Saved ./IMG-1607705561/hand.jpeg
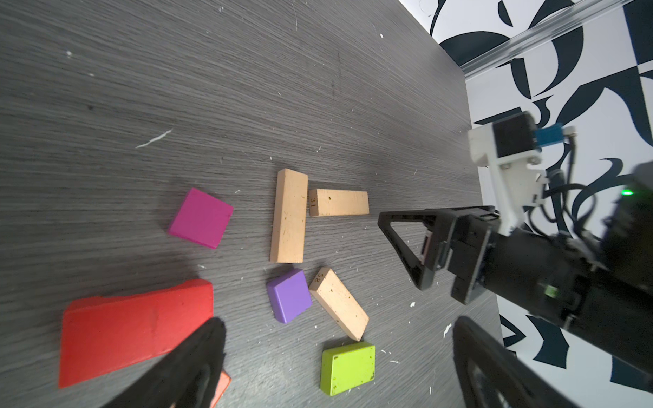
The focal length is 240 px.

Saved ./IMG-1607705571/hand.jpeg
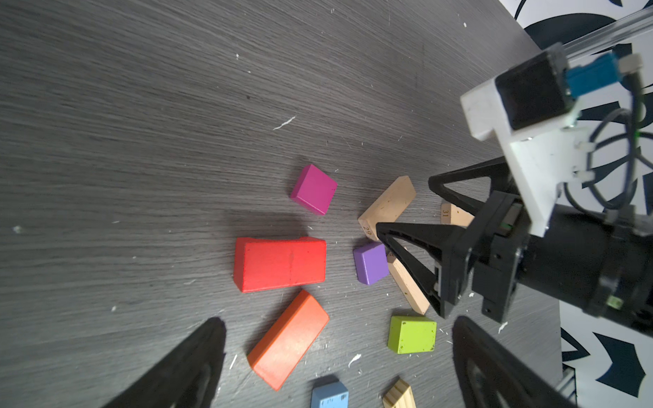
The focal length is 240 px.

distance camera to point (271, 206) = 7.5 inches
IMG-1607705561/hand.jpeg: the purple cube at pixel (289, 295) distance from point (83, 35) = 8.1 inches
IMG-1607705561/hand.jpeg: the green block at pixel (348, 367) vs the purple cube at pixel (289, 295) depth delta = 1.2 inches
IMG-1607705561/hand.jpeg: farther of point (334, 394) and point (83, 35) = point (334, 394)
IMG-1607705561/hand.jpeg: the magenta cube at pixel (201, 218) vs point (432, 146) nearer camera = the magenta cube at pixel (201, 218)
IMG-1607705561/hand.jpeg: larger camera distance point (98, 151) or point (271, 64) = point (271, 64)
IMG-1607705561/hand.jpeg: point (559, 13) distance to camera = 20.1 inches
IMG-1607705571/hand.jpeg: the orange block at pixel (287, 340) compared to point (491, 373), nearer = point (491, 373)
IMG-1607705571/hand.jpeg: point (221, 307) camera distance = 6.7 inches
